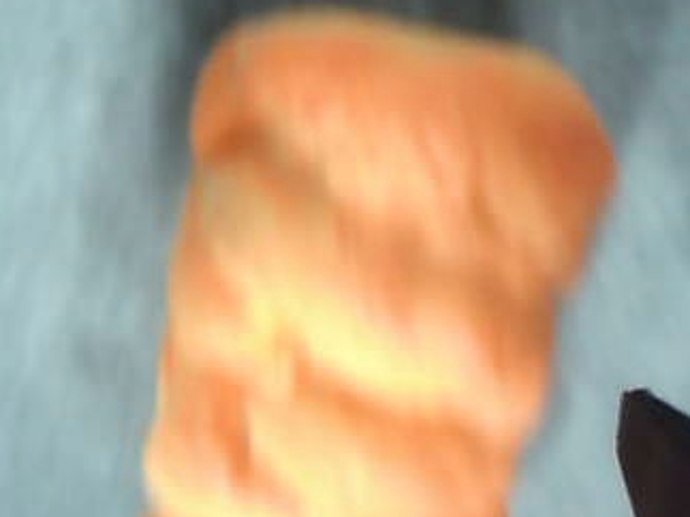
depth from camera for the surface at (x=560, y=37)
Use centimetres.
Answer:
15.1 cm
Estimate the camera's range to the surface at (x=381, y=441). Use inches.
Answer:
4.9 in
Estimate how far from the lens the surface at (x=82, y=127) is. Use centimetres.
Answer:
16.3 cm
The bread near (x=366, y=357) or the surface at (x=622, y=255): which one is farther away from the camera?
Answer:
the surface at (x=622, y=255)
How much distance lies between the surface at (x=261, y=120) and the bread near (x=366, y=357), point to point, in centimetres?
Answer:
3.3 cm
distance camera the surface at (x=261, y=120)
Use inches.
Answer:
4.9 in
